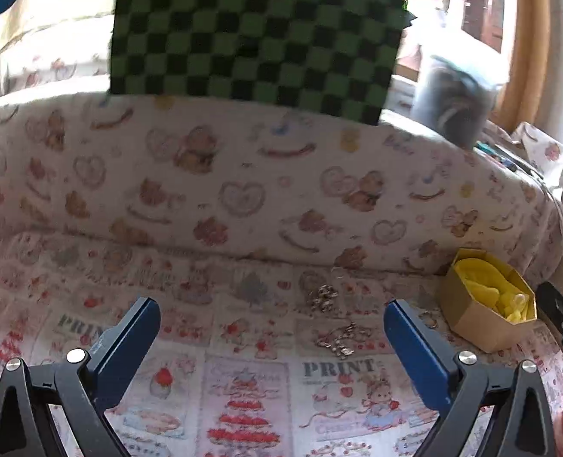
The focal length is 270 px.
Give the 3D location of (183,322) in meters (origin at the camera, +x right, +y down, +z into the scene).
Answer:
(-0.067, 0.065, 0.164)

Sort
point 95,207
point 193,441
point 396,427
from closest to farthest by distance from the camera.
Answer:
point 193,441 < point 396,427 < point 95,207

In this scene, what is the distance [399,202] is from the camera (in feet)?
0.679

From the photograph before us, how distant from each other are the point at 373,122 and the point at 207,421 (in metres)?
0.201

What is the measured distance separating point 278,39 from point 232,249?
0.557ft

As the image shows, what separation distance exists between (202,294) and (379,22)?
0.217 m

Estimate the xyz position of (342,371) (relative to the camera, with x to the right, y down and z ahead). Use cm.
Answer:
(4.2, 9.8, 15.8)

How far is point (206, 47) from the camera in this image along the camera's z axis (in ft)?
0.370

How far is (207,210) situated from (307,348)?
0.129 meters

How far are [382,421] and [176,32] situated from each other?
0.260 meters

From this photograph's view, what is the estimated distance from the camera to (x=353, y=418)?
5.08 inches

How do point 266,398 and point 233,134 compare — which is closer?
point 266,398

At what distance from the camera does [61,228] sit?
0.198m

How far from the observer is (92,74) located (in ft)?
0.664

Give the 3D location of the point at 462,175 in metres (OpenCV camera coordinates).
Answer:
(0.162, -0.046, 0.192)

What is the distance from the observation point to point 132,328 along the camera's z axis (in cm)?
7.8

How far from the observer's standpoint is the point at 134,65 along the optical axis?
4.42 inches

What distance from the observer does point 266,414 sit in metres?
0.126

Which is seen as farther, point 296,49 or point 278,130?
point 278,130

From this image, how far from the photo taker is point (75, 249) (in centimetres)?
18.8

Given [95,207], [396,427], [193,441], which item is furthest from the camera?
[95,207]

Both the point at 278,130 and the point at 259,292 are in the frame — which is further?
the point at 259,292

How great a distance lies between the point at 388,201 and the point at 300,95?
11.6 centimetres
